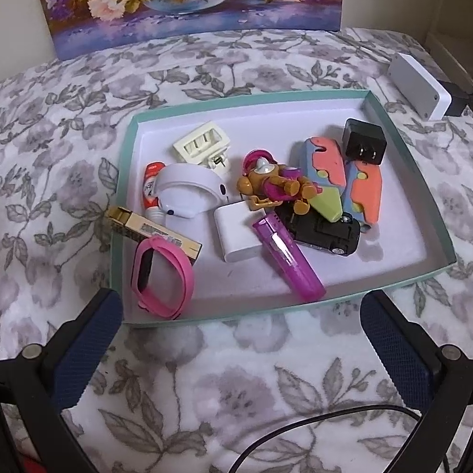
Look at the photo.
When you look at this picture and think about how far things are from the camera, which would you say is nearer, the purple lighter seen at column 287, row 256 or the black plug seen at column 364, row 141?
the purple lighter
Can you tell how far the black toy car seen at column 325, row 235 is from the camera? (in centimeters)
about 22.5 cm
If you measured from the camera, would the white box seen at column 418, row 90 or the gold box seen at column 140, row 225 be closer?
the gold box
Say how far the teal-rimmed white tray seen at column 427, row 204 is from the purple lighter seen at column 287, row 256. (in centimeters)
about 15.5 cm
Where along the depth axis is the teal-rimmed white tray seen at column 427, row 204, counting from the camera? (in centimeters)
about 23.7 cm
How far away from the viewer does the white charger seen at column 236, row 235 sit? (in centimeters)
about 22.6 cm
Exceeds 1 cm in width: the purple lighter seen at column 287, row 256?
yes
